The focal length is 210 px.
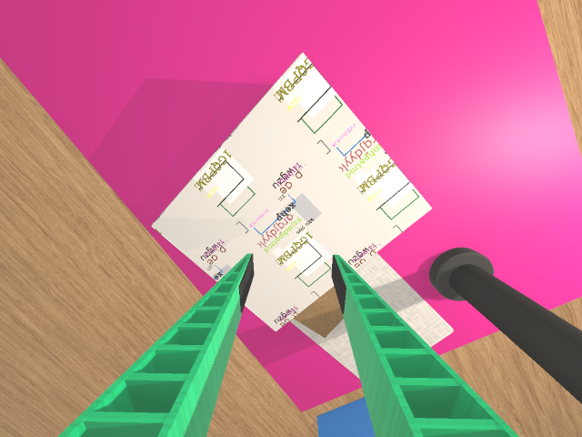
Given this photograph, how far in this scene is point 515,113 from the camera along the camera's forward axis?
29.8 cm

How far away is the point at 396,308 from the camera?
15.34 inches

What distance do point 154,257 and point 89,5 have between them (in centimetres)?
108.3

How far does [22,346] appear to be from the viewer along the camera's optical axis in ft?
4.393

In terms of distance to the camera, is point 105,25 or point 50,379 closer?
point 105,25

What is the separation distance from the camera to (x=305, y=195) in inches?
9.37

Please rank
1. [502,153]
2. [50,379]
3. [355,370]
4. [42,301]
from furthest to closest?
[50,379], [42,301], [355,370], [502,153]

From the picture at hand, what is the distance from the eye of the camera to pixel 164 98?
12.14 inches

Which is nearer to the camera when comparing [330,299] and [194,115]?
[194,115]

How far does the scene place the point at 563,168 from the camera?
316 mm

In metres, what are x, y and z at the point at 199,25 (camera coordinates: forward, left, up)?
(0.283, 0.120, 0.253)

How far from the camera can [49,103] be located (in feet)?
1.035

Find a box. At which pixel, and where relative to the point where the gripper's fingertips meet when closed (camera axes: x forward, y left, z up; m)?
(292,197), offset (0.095, 0.000, 0.055)

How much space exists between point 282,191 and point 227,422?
192.8 centimetres

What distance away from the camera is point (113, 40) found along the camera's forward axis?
29.1cm

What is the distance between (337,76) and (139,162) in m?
0.321

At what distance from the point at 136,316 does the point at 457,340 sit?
151.0cm

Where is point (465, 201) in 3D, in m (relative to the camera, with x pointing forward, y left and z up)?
(0.334, -0.271, 0.026)
